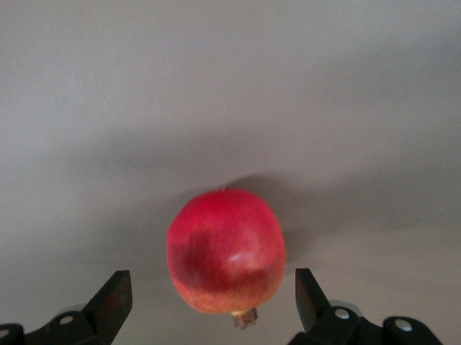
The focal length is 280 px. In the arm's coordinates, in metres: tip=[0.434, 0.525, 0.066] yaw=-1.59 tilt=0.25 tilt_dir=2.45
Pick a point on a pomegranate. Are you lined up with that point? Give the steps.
Pomegranate: at (226, 248)
Spot straight below the gripper: (213, 274)
Offset right in the image ≈ 0.007 m
Offset up in the image ≈ 0.017 m
Image right, in the arm's axes = (cos(yaw), sin(yaw)) = (cos(-1.59), sin(-1.59)) = (-0.019, -1.000)
Image up, in the arm's axes = (-sin(yaw), cos(yaw)) = (1.000, -0.019)
Move = offset right · image right + offset up · image up = 0.007 · (-0.019, -1.000) + 0.017 · (1.000, -0.019) = (0.017, -0.007) m
Goal = tip + move = (0.434, 0.525) + (0.017, -0.007) = (0.451, 0.518) m
Length of the move = √(0.017² + (-0.007)²) = 0.018 m
Lined up (within 0.02 m)? 0.018 < 0.02, so yes
